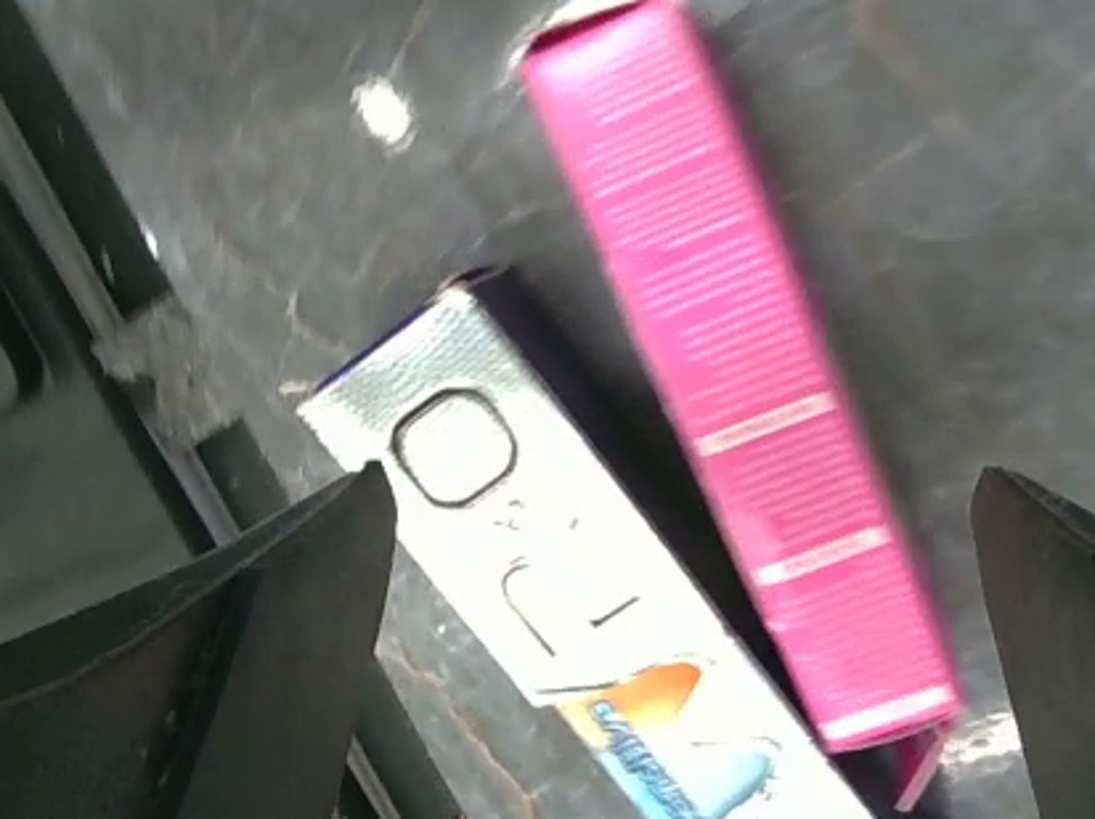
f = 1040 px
Lengthwise, the pink box at x=738, y=375 comes in at around 6.8 in.
The real-world distance between the pink box at x=738, y=375 and the holographic box at x=621, y=693 is approximately 2.9 in.
The pink box at x=738, y=375 measures 1.3 in across.
